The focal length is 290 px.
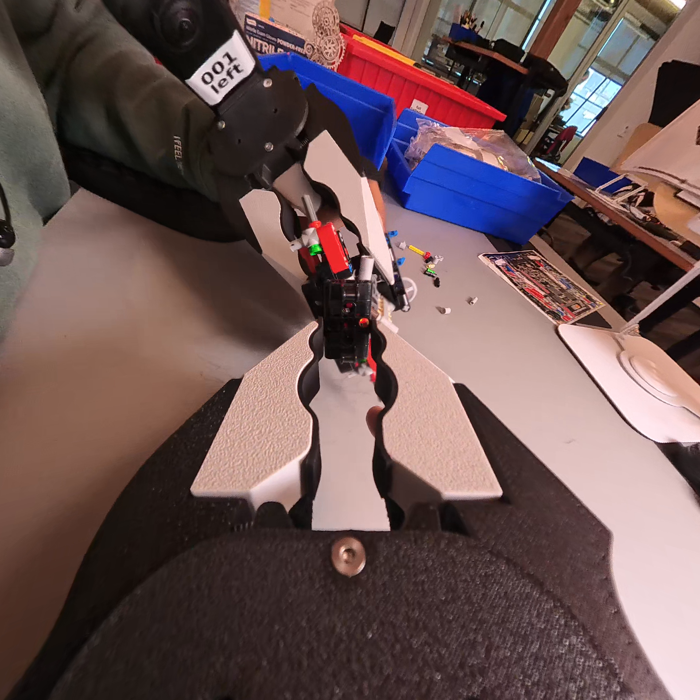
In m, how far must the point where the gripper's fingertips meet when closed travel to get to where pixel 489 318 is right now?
0.268

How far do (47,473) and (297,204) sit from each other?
210 millimetres

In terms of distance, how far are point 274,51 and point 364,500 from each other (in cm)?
108.4

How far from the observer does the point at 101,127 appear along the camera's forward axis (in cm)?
26.6

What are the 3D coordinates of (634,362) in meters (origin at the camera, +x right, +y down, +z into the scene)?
(0.368, 0.016, 0.379)

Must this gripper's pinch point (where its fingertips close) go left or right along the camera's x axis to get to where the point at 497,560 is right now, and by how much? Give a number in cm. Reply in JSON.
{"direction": "right", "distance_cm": 2.5}

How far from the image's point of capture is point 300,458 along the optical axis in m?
0.070

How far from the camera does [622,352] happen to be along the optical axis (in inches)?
15.54

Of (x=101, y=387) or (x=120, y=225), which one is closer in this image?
(x=101, y=387)

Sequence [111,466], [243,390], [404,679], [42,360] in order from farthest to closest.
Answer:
[42,360] > [111,466] > [243,390] > [404,679]

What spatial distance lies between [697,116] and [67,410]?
64.0 centimetres

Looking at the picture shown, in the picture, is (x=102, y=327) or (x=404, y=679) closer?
(x=404, y=679)

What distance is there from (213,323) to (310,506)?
0.483ft

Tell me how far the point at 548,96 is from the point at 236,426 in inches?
230.56

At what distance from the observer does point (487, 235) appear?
0.548 metres

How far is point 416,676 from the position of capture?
1.50 inches

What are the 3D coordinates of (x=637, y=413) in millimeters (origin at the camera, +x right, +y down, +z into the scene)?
(315, 69, 322)

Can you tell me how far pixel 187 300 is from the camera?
0.750 ft

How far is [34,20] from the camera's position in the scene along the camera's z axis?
0.230 m

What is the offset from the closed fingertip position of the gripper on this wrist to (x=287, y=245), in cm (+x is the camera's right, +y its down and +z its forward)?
(-4.0, -5.2, 3.4)

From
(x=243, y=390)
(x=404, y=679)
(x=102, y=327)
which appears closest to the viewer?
(x=404, y=679)

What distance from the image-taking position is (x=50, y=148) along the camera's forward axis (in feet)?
0.733

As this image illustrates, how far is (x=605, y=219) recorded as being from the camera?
5.173 ft

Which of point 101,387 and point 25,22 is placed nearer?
point 101,387

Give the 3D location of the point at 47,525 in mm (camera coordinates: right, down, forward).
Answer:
(-130, 75, 126)

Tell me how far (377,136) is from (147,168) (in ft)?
1.604

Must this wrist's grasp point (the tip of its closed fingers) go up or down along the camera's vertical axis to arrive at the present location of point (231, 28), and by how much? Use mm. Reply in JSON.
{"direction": "up", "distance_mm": 154}
